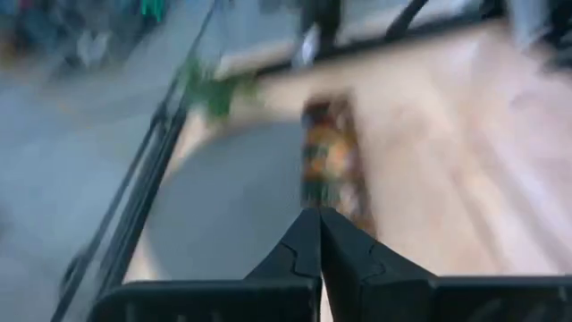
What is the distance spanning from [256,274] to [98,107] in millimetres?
2976

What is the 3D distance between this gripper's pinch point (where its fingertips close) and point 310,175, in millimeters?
265

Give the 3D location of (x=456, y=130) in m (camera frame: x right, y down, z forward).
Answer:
(0.249, -0.050, 0.427)

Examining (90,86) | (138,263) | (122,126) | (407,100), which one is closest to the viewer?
(138,263)

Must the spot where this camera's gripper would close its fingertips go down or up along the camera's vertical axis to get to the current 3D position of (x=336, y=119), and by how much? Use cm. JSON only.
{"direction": "up", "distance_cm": 8.7}

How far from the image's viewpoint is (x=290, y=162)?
483mm

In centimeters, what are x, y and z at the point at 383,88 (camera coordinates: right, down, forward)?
(17.6, -13.8, 53.4)

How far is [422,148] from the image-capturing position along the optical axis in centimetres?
42.4

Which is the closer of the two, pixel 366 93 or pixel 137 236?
pixel 137 236

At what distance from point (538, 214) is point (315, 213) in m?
0.354

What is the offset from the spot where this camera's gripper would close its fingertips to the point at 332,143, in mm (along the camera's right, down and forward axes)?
(50, -47, 292)

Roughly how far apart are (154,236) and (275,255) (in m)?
0.460

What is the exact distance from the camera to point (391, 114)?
0.487 meters

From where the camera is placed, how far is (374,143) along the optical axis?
0.456 metres

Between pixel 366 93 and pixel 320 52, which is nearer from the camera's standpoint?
pixel 366 93

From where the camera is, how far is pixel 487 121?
16.57 inches

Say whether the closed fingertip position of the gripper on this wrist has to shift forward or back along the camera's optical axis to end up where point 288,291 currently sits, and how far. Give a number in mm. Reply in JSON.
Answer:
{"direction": "back", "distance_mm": 75}

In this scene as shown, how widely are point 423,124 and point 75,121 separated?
285.5cm

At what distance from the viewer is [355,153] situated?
403 millimetres

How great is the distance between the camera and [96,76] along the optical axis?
9.881ft

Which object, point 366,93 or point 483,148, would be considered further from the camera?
point 366,93

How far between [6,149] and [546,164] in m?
3.404

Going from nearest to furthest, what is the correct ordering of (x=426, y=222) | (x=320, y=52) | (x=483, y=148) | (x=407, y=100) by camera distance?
(x=426, y=222) → (x=483, y=148) → (x=407, y=100) → (x=320, y=52)

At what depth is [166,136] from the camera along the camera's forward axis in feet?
2.060

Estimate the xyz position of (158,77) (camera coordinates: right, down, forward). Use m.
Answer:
(-1.151, -0.765, 2.549)

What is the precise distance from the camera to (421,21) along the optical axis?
61.9cm

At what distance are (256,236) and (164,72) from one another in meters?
2.606
